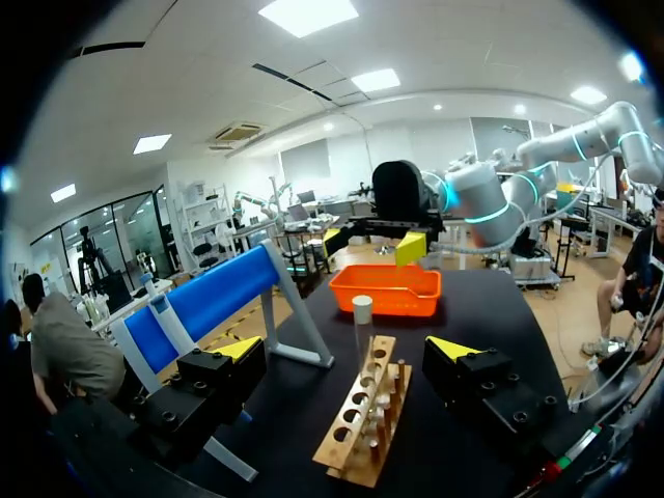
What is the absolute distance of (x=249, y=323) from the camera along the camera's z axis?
2.032 metres

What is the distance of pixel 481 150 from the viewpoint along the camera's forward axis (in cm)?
389.0

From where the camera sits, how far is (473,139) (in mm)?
3868

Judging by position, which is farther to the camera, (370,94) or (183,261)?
(183,261)

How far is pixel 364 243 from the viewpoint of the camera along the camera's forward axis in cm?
400.1

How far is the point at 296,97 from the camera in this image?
256.1 cm

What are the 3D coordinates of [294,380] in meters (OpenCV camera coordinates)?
(-0.098, 0.245, 0.392)

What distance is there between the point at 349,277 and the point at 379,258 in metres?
2.499

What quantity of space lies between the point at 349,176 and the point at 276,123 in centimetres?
244.7

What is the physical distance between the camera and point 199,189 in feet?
12.350

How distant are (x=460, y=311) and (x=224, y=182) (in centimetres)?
557.2

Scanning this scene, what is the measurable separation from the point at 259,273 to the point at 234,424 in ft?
0.960

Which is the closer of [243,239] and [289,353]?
[289,353]

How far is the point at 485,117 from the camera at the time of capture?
352.2 cm

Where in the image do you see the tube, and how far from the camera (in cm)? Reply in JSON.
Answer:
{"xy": [363, 332], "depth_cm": 23.9}

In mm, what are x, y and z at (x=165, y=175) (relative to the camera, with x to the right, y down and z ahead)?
(-3788, -1790, 3315)

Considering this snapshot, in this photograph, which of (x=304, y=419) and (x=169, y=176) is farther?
(x=169, y=176)

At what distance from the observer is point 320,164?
569.7 centimetres
